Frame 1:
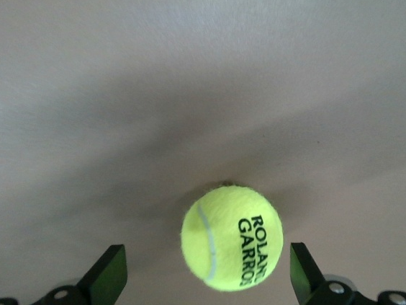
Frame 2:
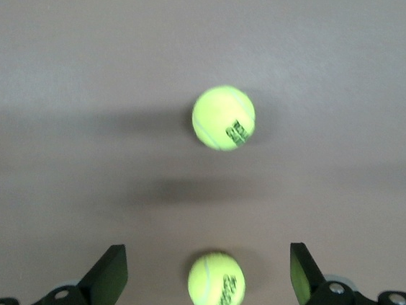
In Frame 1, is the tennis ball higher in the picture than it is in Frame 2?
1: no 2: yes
1
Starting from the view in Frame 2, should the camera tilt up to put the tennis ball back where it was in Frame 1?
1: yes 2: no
1
